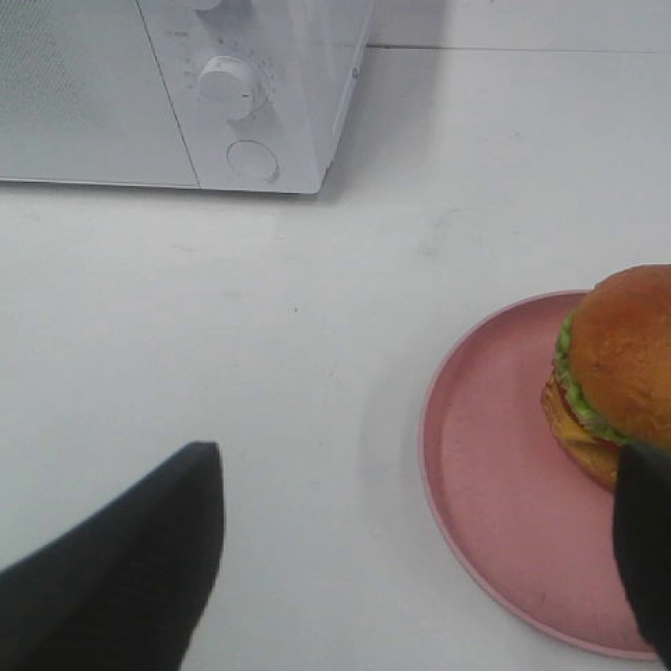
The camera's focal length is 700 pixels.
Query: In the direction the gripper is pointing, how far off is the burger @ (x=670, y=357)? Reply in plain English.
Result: The gripper's remaining advance to be level with the burger @ (x=670, y=357) is 187 mm.
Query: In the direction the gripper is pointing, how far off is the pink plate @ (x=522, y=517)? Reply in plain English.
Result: The gripper's remaining advance to be level with the pink plate @ (x=522, y=517) is 204 mm.
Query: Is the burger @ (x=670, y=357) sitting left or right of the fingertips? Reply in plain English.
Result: The lateral correction needed for the burger @ (x=670, y=357) is to the right.
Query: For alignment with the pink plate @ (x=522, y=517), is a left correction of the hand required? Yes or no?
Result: no
